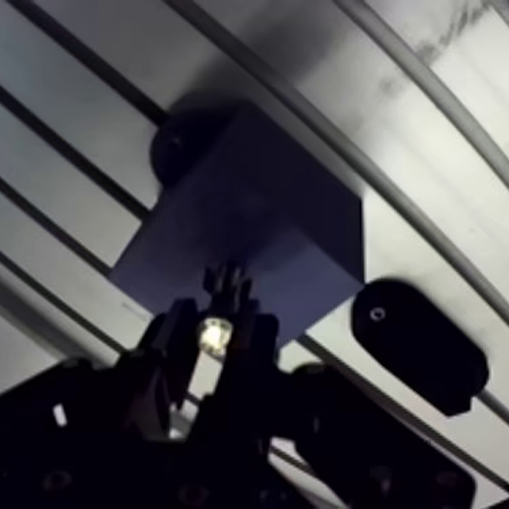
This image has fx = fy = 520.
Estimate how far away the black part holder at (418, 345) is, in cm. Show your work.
Actual size: about 4.6 cm
Edges: (392, 374), (447, 314)
Size in the image = sqrt((447 - 392)^2 + (374 - 314)^2) = 81 px
Depth = focal length * actual size / size in the image = 520 * 4.6 / 81 = 29.5 cm
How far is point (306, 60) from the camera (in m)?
0.214
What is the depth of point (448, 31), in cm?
20.0
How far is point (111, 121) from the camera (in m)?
0.235
